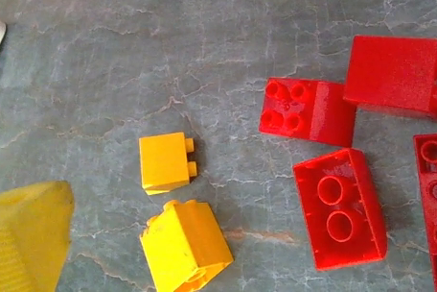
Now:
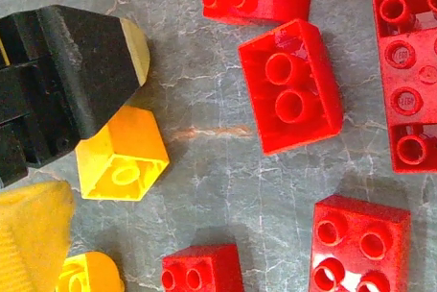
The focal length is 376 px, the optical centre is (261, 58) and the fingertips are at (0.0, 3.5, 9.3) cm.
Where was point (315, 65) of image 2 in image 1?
[364, 192]
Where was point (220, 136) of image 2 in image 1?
[268, 240]
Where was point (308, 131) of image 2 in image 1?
[357, 252]
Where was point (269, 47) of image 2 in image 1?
[321, 169]
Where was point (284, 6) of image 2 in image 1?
[333, 131]
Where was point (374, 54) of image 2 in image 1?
[412, 180]
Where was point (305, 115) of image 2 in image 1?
[353, 235]
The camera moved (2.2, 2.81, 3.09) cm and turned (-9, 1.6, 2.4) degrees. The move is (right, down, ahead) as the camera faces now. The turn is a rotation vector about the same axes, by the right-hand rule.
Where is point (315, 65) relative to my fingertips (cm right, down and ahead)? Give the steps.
Same point in image 1: (364, 192)
Lens distortion: small
With the camera's turn undone = (364, 192) rotated by (9, -1.6, -2.4) degrees = (353, 124)
Parallax in y = 124 - 65 = 59 px
Pixels from centre = 124 - 58 = 66 px
Depth = (focal length · move down - pixels from centre · move ahead) / parallax = (376 · 2.81 - 66 · 3.09) / 59 = (1056.56 - 203.94) / 59 = 852.62 / 59 = 14.5 cm
Right of the camera = (x - centre x) · depth / focal length = (315 - 261) · 14.5 / 376 = 2.1 cm
Down from the camera = (y - centre y) · depth / focal length = (65 - 58) · 14.5 / 376 = 0.3 cm
From the fingertips = (right, down, depth) - fingertips = (2.1, 0.3, 14.5) - (0.0, 3.5, 9.3) = (2.1, -3.2, 5.2) cm
Between the fingers? no
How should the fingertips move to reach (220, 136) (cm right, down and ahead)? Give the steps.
Same point in image 1: (268, 240)
Lens distortion: small
With the camera's turn undone = (268, 240) rotated by (9, -1.6, -2.4) degrees = (263, 171)
Parallax in x = 263 - 220 = 43 px
Pixels from centre = 263 - 261 = 2 px
Depth = (focal length · move right - pixels from centre · move ahead) / parallax = (376 · 2.2 - 2 · 3.09) / 43 = (827.2 - 6.18) / 43 = 821.02 / 43 = 19.1 cm
Right of the camera = (x - centre x) · depth / focal length = (220 - 261) · 19.1 / 376 = -2.1 cm
Down from the camera = (y - centre y) · depth / focal length = (136 - 58) · 19.1 / 376 = 4.0 cm
From the fingertips = (right, down, depth) - fingertips = (-2.1, 4.0, 19.1) - (0.0, 3.5, 9.3) = (-2.1, 0.5, 9.8) cm
Between the fingers? no
